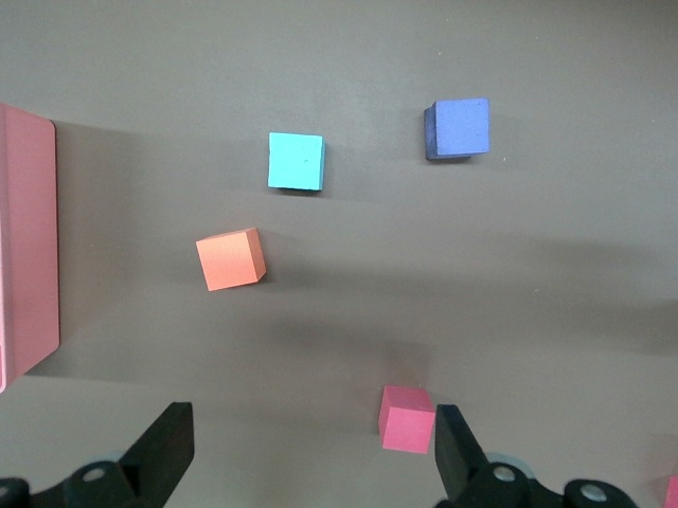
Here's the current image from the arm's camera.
end effector lateral offset to the blue block @ [295, 153]	left by 42mm
the blue block @ [295, 153] up/down offset (gripper frame)	up by 152mm
the blue block @ [295, 153] axial distance ahead of gripper	302mm
